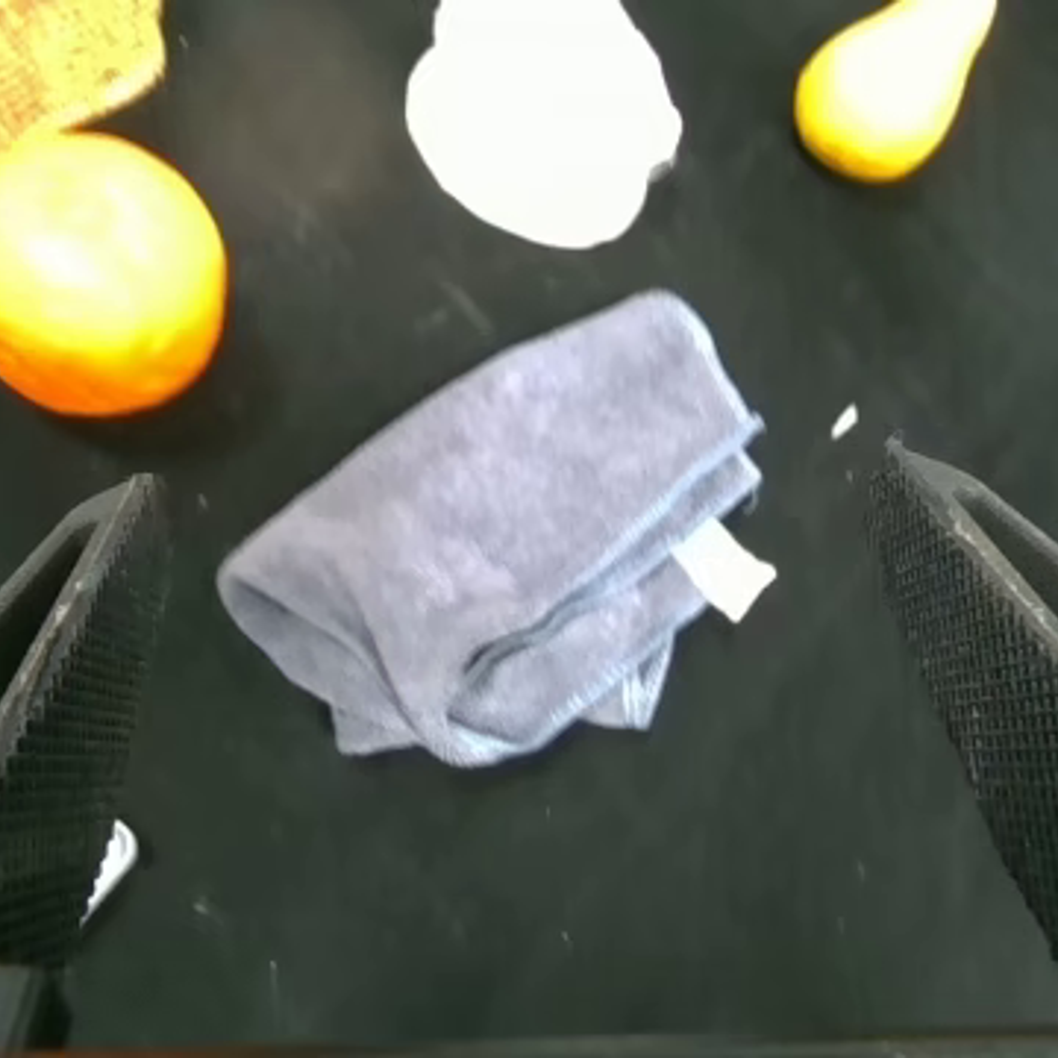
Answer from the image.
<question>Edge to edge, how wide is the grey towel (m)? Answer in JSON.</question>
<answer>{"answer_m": 0.121}</answer>
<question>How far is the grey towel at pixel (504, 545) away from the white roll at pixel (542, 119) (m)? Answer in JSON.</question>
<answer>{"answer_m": 0.175}</answer>
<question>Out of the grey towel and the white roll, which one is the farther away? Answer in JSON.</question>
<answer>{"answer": "white roll"}</answer>
